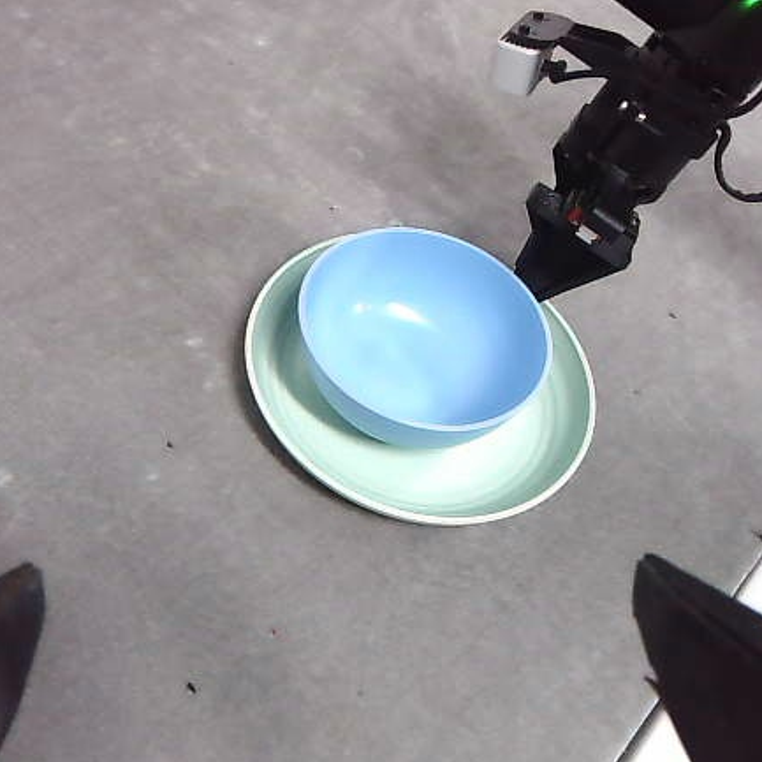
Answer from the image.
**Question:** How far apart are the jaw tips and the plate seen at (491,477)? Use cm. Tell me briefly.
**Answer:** Distance from the fingertips to the plate: 32.6 cm.

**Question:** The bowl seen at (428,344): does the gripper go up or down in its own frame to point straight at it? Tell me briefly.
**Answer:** Shift down.

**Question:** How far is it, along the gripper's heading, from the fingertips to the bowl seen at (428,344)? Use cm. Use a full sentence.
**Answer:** The forward offset of the bowl from the gripper's fingertips along the gripper's axis is 34.9 cm.

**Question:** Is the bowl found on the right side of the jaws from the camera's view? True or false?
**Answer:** True

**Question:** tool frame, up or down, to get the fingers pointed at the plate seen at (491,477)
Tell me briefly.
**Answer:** The gripper should go down.

